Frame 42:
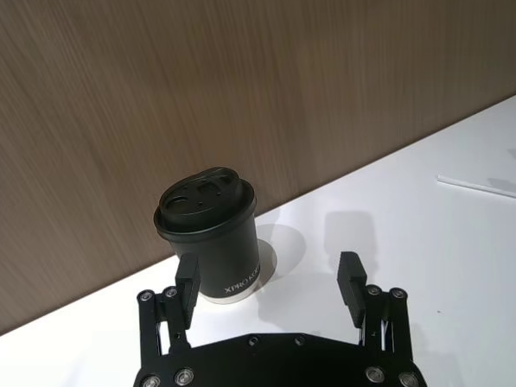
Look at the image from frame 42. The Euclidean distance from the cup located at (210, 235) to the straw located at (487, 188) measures 12.6 inches.
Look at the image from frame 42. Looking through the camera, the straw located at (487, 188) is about 15.0 inches away.
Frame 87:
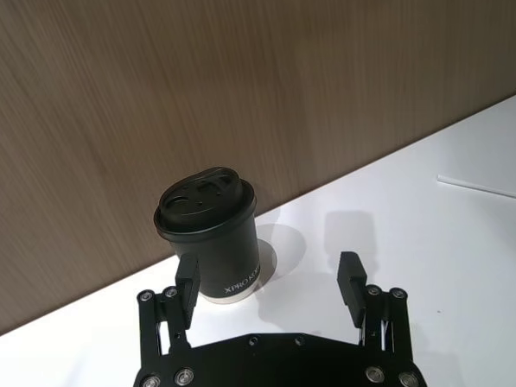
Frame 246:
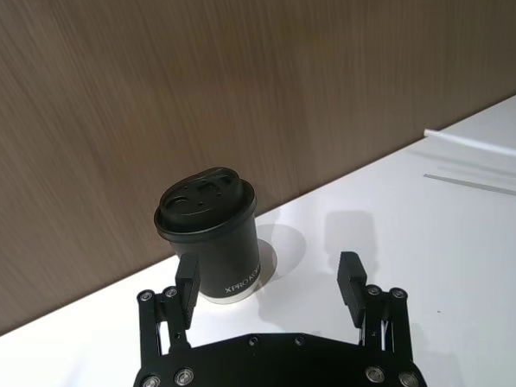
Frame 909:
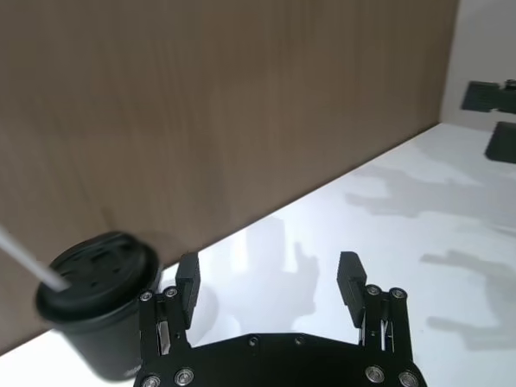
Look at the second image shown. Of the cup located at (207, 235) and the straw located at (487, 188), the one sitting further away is the straw.
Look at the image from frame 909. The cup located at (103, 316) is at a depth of 8.7 inches.
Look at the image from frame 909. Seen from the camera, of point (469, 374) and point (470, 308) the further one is point (470, 308).
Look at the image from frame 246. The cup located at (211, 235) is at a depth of 10.3 inches.
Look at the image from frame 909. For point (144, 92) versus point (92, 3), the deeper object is point (144, 92).
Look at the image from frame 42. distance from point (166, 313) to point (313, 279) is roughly 7.7 inches
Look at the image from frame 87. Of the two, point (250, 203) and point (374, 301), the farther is point (250, 203).
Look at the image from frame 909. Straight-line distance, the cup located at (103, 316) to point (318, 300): 8.2 inches.
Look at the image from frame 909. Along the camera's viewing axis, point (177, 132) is 13.8 inches out.
